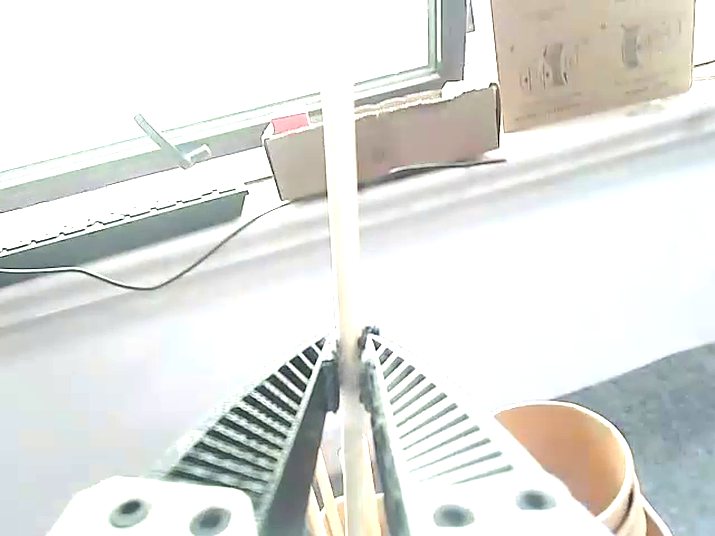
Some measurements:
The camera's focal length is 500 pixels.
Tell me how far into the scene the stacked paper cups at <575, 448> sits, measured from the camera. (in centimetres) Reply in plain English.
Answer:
It's roughly 23.9 cm from the lens.
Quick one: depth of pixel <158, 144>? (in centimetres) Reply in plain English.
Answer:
I'd estimate 62.6 cm.
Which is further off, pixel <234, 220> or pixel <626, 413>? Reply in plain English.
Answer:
Farther: pixel <626, 413>
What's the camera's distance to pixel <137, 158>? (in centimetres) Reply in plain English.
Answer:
Depth: 67.4 cm.
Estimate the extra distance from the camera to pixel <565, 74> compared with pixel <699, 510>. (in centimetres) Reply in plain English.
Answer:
It's 7.4 cm farther away.
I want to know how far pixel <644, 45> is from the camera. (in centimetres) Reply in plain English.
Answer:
It's roughly 44.5 cm from the lens.
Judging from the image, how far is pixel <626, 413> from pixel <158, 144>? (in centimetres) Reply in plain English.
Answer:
Around 60.1 cm, point to point.
